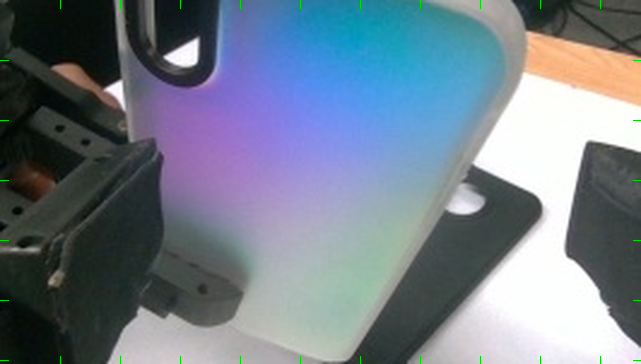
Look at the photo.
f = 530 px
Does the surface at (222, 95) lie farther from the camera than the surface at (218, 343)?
No

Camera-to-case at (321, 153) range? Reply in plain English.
Looking through the camera, the case at (321, 153) is about 0.127 m away.

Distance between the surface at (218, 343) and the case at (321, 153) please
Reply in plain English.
The distance of the surface at (218, 343) from the case at (321, 153) is about 0.220 m.

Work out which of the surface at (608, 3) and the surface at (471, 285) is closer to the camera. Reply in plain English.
Comparing how far the surface at (608, 3) and the surface at (471, 285) are from the camera, the nearer is the surface at (471, 285).

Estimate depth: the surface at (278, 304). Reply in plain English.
The camera is separated from the surface at (278, 304) by 0.175 m.

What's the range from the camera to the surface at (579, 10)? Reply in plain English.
The surface at (579, 10) appears at a camera distance of 1.692 m.

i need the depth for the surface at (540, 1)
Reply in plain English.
The camera sees the surface at (540, 1) at a depth of 1.594 m.

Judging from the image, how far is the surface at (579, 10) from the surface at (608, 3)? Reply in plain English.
Straight-line distance, the surface at (579, 10) to the surface at (608, 3): 0.097 m.

